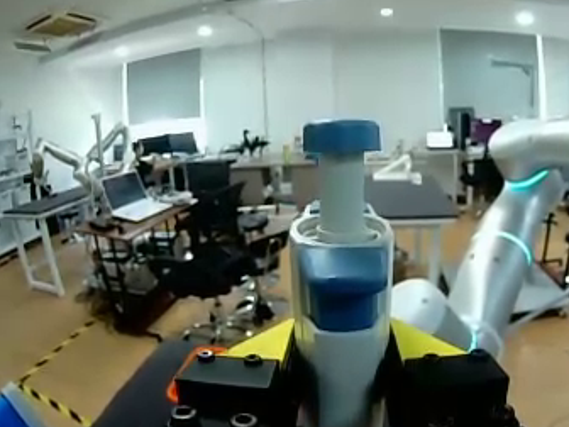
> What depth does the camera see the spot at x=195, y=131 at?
Approximately 5.637 m
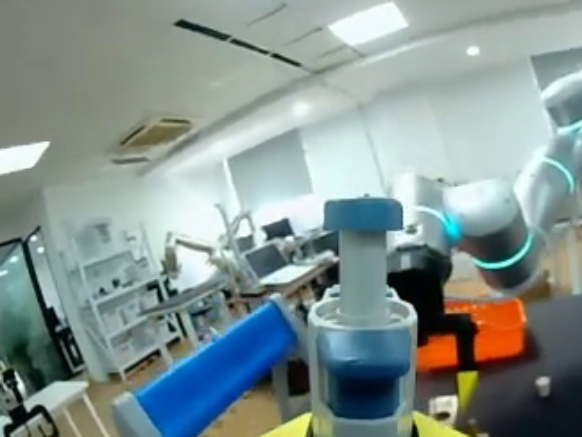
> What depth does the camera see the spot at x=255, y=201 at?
Approximately 6.631 m
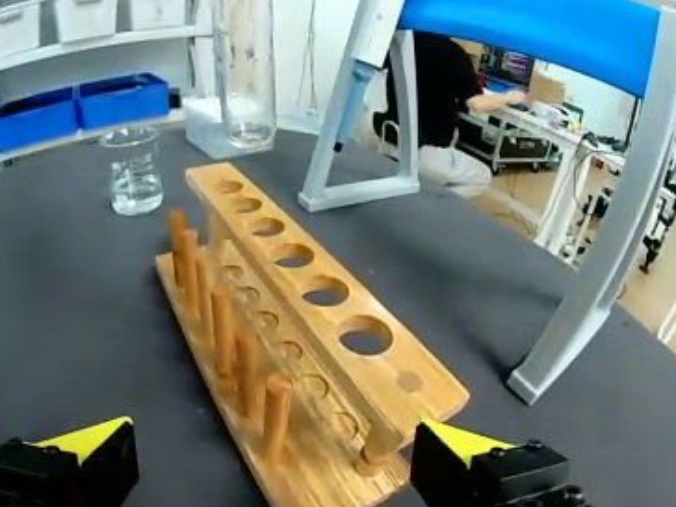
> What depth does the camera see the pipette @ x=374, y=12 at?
Approximately 0.293 m
